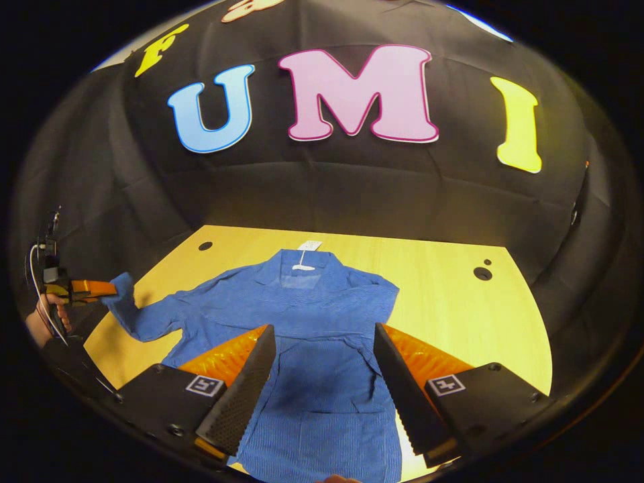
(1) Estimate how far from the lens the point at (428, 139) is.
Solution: Approximately 39.8 cm
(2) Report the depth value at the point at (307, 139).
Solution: Approximately 48.7 cm
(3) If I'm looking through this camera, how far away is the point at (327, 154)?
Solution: Approximately 50.3 cm
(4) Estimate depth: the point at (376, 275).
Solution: Approximately 48.1 cm
